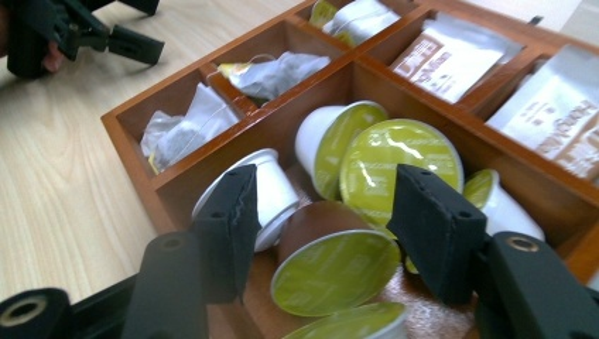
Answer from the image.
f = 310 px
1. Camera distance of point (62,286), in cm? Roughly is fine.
roughly 17 centimeters
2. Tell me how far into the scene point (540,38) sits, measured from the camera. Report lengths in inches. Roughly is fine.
roughly 6 inches
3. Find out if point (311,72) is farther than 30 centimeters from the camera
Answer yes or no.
no
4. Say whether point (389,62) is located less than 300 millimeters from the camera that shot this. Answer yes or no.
yes
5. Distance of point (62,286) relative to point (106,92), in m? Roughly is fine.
roughly 0.17 meters
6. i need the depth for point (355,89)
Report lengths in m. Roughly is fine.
roughly 0.18 meters
